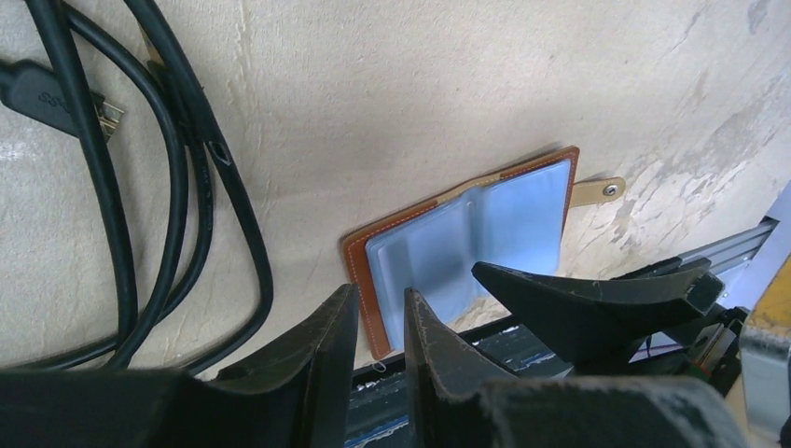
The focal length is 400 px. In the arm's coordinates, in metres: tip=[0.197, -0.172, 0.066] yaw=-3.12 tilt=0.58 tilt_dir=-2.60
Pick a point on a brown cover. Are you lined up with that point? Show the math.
Brown cover: at (353, 243)
Where the gripper would land: (322, 219)
Gap right in the picture: about 0.014 m
Gap up in the picture: about -0.016 m
Picture right, in the arm's axes = (cos(yaw), sin(yaw)) = (cos(-3.12), sin(-3.12)) = (-1.000, -0.022)
Picture up, in the arm's axes = (-sin(yaw), cos(yaw)) = (0.022, -1.000)
Move = gap right * picture right + gap up * picture up = 0.014 * (-1.000, -0.022) + (-0.016) * (0.022, -1.000) = (-0.014, 0.016) m
Target = tip + move = (0.197, -0.172) + (-0.014, 0.016) = (0.183, -0.156) m
Length of the move = sqrt((-0.014)^2 + 0.016^2) = 0.021 m
Lined up (within 0.02 m)? 0.021 >= 0.02, so no
